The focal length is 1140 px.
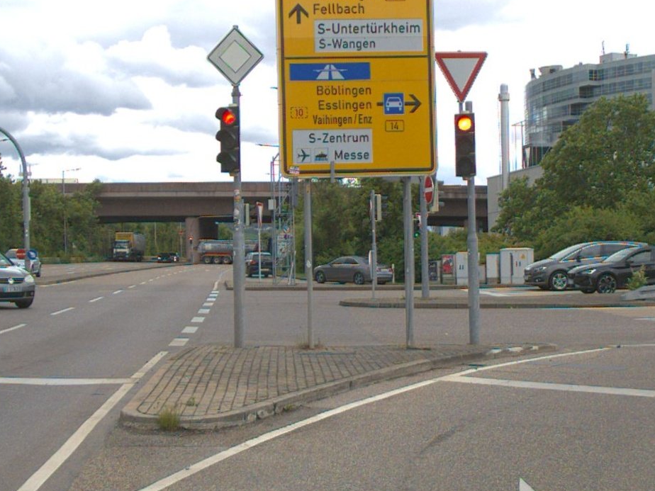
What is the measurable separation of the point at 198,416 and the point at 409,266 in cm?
5147

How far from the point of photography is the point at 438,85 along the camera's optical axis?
59.1ft

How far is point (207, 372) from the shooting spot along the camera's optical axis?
12.7 m

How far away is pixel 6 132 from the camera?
4563 centimetres

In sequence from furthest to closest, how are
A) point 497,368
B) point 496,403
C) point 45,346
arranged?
1. point 45,346
2. point 497,368
3. point 496,403

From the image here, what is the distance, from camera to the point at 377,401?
447 inches

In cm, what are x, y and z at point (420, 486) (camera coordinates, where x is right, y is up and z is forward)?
(61, -149, 741)

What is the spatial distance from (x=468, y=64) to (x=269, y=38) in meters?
3.08

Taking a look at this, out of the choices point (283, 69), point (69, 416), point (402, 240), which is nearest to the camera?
point (69, 416)

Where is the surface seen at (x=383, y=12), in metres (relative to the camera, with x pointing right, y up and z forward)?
(0.81, 3.19, 16.48)

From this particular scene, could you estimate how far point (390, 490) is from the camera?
7.29 meters

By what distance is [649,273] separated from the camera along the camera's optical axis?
35992 mm

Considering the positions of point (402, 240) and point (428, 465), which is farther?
point (402, 240)

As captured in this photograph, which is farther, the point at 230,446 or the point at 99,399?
the point at 99,399

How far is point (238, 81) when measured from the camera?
54.3 feet

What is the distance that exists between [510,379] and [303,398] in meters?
3.22

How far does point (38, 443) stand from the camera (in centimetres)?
881

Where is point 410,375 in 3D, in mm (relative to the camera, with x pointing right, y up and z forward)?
(963, -1430, 13234)

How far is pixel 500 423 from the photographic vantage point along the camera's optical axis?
1001 cm

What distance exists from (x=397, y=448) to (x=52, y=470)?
2.61 m

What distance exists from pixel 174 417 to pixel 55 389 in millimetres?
3528

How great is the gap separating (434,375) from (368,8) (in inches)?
219

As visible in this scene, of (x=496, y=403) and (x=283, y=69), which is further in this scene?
(x=283, y=69)
